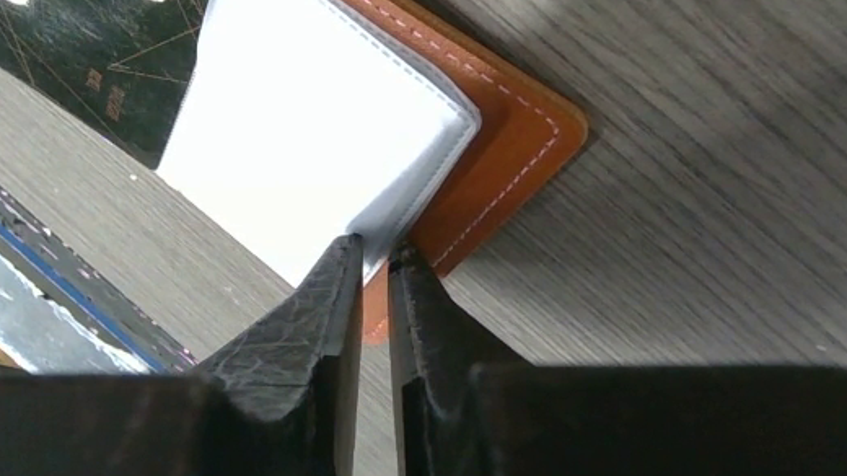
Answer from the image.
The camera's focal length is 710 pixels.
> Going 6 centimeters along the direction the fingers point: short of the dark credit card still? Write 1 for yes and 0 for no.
0
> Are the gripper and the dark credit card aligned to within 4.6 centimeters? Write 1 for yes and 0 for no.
0
